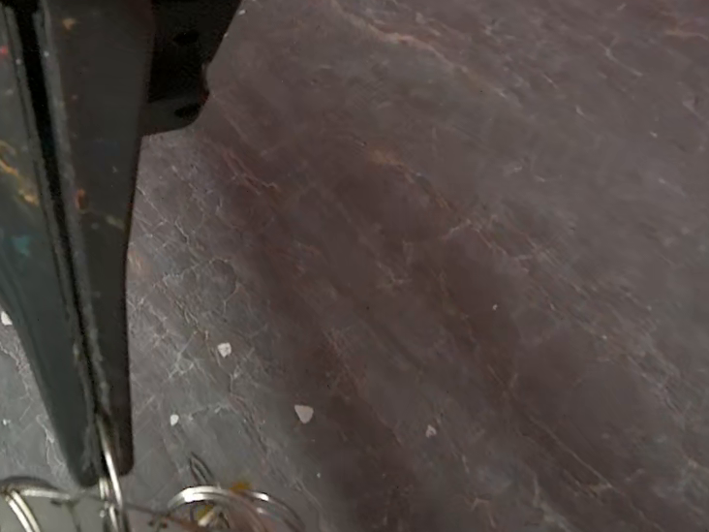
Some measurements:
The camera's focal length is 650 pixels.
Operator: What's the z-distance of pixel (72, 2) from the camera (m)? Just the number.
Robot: 0.10
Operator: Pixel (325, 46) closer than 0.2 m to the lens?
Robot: nope
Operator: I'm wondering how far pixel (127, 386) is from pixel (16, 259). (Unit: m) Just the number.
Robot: 0.03
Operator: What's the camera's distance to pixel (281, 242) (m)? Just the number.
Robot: 0.38
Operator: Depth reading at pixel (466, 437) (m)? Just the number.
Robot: 0.35
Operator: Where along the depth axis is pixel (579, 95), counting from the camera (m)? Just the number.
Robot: 0.49
